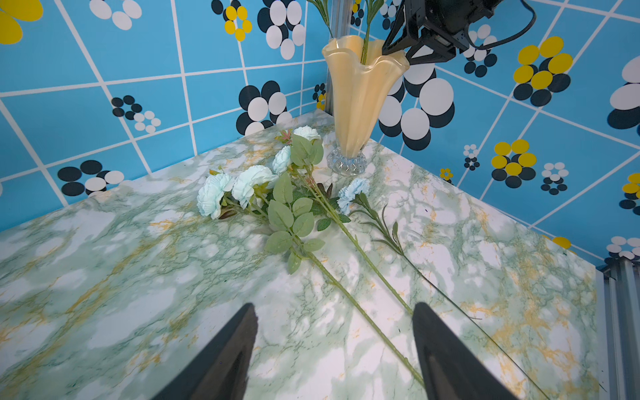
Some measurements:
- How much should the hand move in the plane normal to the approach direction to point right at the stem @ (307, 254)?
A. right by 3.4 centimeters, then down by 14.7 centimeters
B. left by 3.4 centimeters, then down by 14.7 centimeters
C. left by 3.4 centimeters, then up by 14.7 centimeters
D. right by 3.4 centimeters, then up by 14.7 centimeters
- B.
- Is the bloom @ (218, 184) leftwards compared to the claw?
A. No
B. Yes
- B.
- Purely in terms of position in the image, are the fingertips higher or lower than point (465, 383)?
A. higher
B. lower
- A.
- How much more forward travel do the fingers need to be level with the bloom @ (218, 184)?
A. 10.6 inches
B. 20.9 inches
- A.
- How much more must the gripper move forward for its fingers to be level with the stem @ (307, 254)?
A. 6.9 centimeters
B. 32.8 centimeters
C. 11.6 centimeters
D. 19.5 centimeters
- D.
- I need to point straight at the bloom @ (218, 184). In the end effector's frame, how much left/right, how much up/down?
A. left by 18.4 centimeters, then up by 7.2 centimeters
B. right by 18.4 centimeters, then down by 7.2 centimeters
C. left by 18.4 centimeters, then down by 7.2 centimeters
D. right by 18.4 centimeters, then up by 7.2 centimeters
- C.
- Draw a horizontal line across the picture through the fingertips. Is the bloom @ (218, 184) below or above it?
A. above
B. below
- A.
